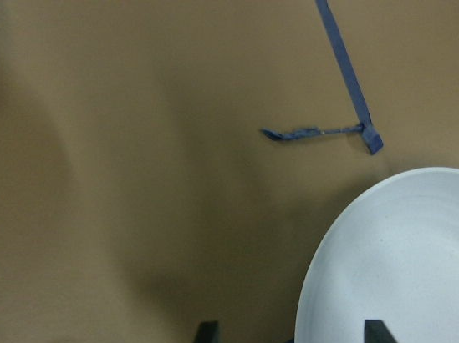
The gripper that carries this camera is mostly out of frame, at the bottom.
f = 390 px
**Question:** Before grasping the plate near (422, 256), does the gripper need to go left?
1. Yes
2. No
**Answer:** 2

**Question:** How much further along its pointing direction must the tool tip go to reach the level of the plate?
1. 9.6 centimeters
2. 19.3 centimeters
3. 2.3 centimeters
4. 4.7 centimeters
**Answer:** 1

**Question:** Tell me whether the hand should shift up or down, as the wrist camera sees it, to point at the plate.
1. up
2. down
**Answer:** 1

